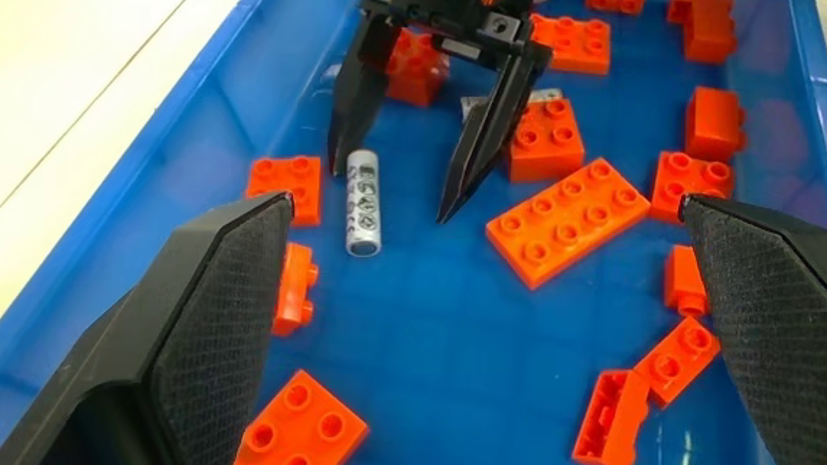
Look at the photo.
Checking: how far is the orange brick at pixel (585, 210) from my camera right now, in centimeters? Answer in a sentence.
In camera coordinates, the orange brick at pixel (585, 210) has a depth of 22.4 centimeters.
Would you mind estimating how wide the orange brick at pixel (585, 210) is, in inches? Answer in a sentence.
The orange brick at pixel (585, 210) has a width of 1.2 inches.
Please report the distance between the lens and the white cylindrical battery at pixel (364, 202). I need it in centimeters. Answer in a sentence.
The range from the camera to the white cylindrical battery at pixel (364, 202) is 22.7 centimeters.
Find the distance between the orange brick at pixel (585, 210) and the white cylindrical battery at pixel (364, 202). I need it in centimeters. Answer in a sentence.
The estimated distance from the white cylindrical battery at pixel (364, 202) to the orange brick at pixel (585, 210) is 8.7 centimeters.
